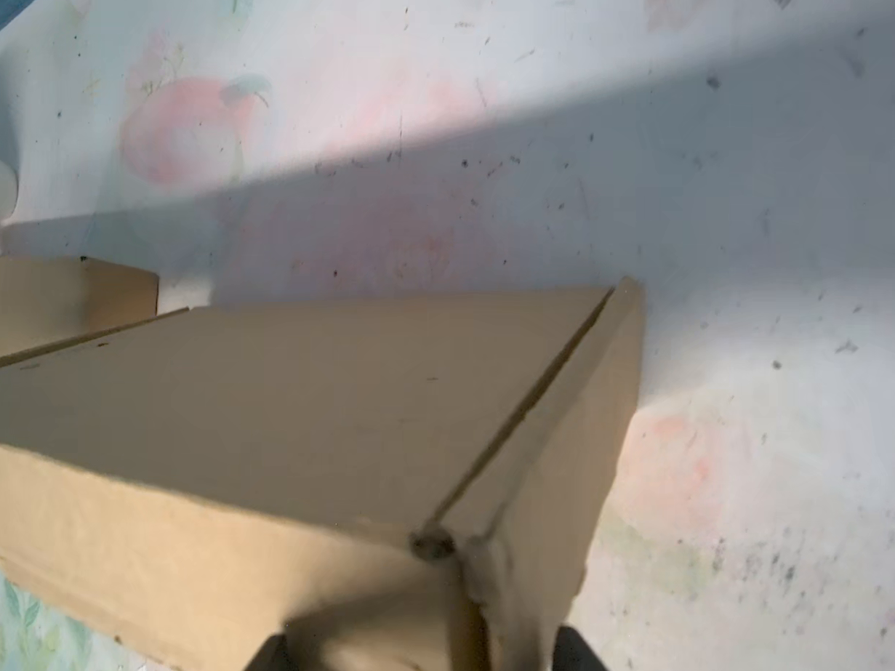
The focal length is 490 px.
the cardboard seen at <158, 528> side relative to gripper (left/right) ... Left
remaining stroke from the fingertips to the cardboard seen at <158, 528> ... 1.9 centimeters
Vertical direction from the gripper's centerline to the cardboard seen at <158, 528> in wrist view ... Up
